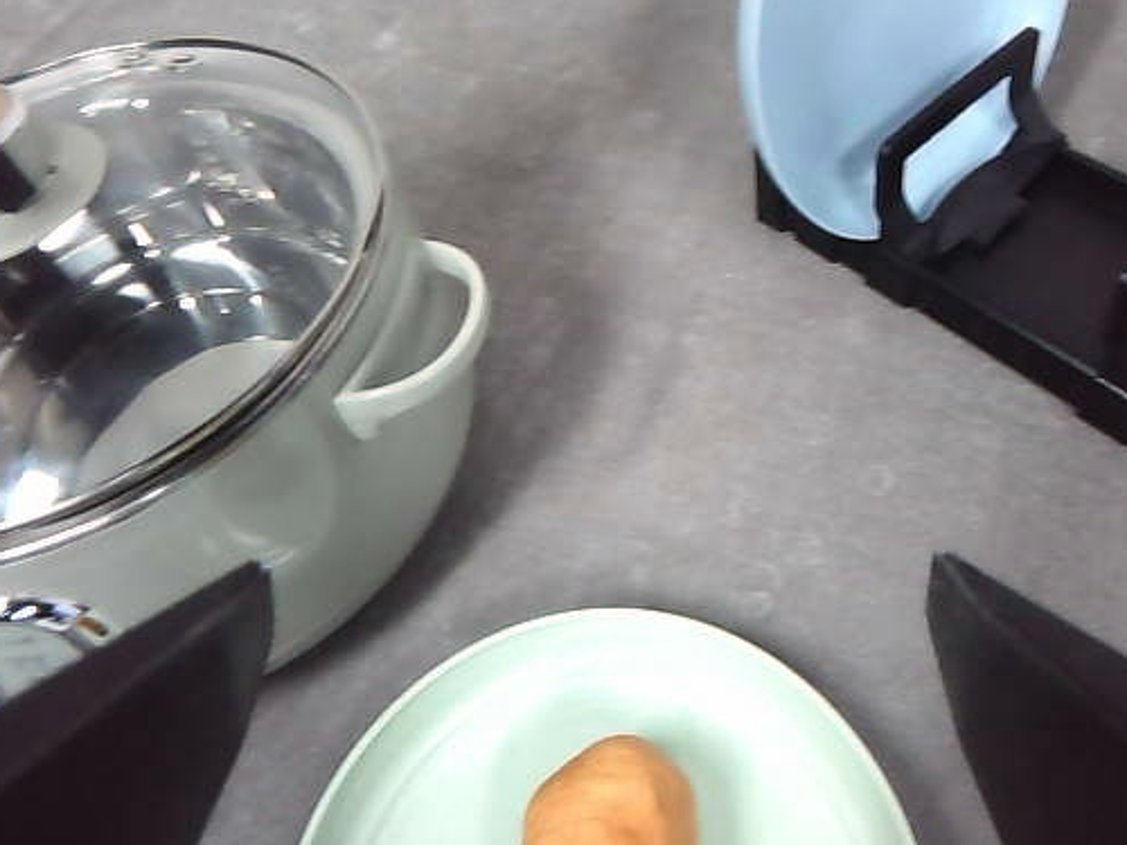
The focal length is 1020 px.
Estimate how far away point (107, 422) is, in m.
0.46
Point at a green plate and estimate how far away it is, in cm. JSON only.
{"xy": [424, 807], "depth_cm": 35.4}
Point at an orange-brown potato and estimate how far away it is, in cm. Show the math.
Position in the image: (614, 819)
Edge pixels: (528, 814), (695, 814)
Span in the image = 695 - 528 = 167 px
True span: about 5.1 cm
Depth = focal length * true span / span in the image = 1020 * 5.1 / 167 = 31.1 cm
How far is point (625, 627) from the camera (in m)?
0.37
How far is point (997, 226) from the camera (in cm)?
47.1
